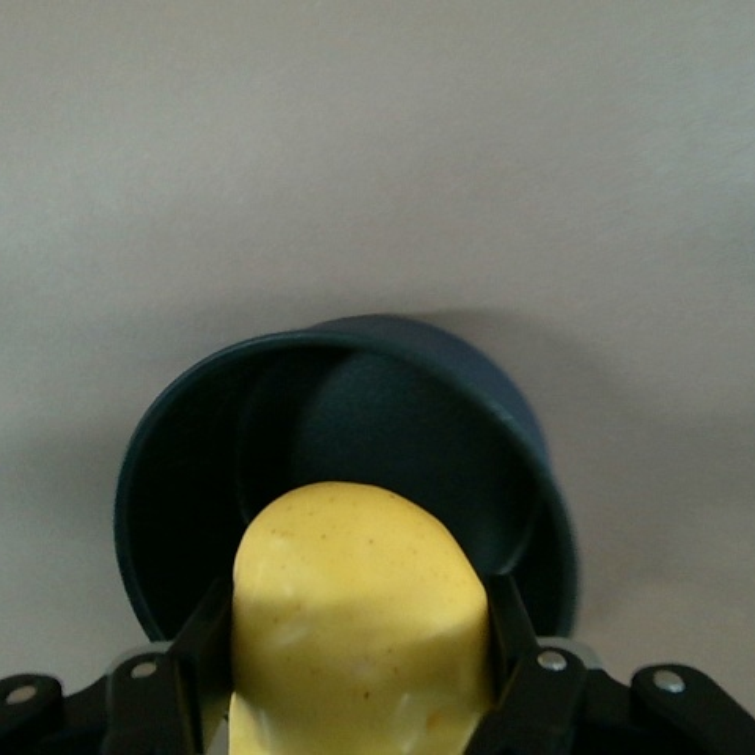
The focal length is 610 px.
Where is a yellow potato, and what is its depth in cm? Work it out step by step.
Position in the image: (360, 604)
Edges: (233, 618), (486, 618)
Span in the image = 486 − 233 = 253 px
Physical span ≈ 5.6 cm
Depth = focal length × physical span ÷ span in the image = 610 × 5.6 ÷ 253 = 13.5 cm
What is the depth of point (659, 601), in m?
0.274
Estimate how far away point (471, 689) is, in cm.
12.8
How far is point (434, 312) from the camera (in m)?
0.265
